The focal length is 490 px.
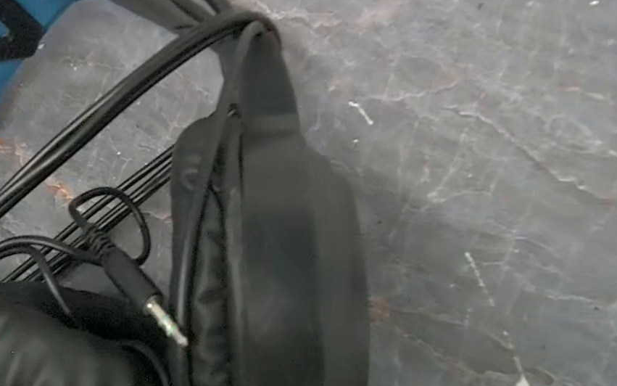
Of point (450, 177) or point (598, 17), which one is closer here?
point (450, 177)

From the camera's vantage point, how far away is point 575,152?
0.895 ft

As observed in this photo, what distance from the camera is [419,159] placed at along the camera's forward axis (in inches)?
10.29

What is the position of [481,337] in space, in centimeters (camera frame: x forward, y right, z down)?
(23.9, 6.9, 5.9)

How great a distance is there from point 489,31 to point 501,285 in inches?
4.74

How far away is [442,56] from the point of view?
281mm

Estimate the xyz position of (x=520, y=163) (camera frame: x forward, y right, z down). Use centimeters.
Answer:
(26.7, 9.1, -1.2)

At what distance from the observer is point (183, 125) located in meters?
0.25

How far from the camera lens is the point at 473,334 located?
239 mm

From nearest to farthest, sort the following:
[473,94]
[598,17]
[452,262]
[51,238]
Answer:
[51,238], [452,262], [473,94], [598,17]

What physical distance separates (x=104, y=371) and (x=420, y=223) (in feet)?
0.55

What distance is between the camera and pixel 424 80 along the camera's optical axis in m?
0.28

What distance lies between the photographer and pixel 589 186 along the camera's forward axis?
268 mm

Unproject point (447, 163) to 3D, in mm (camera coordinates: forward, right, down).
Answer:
(262, 60, -12)

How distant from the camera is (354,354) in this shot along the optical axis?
0.452ft

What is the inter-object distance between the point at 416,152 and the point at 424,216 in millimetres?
30

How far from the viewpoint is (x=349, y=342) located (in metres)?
0.14

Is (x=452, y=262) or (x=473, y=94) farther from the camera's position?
(x=473, y=94)

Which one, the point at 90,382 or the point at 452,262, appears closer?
the point at 90,382

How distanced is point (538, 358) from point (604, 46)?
146mm

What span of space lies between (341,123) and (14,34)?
0.17 metres

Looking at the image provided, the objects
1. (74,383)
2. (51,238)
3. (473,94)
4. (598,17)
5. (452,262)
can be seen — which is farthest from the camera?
(598,17)

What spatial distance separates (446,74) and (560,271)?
0.10 metres
